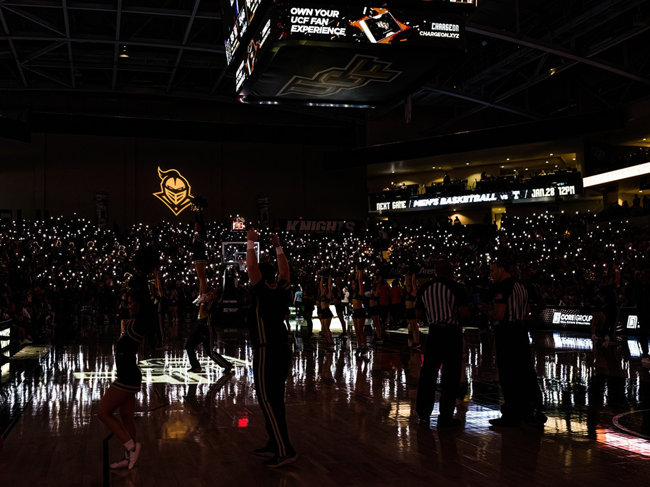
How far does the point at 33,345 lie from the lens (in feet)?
49.6

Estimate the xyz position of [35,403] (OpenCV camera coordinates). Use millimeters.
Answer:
(-3337, 1856, 7068)

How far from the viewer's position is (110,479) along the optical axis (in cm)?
424

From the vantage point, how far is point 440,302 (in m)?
6.05

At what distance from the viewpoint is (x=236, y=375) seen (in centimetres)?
939

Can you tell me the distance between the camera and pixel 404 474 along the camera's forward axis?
4448mm

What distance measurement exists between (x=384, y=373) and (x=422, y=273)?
15.4m

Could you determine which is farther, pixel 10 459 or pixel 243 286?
pixel 243 286

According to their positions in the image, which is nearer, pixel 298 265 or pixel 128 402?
pixel 128 402

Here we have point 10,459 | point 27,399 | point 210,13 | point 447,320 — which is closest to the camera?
point 10,459

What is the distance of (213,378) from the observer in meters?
9.12

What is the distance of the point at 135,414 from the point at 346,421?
87.7 inches

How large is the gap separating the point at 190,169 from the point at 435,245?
14.4 m

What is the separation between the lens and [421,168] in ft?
121

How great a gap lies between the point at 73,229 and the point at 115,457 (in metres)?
26.6

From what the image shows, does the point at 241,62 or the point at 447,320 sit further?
the point at 241,62

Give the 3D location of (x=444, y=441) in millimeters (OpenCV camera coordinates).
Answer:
(956, 1614, 5387)

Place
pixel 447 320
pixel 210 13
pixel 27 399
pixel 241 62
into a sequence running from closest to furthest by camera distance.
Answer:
pixel 447 320, pixel 27 399, pixel 241 62, pixel 210 13

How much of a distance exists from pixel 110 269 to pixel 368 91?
18.2 meters

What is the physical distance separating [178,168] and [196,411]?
30.1 m

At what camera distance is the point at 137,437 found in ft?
16.5

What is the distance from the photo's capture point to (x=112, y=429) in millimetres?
4512

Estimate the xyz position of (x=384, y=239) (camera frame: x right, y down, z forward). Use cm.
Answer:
(289, -22, 3255)
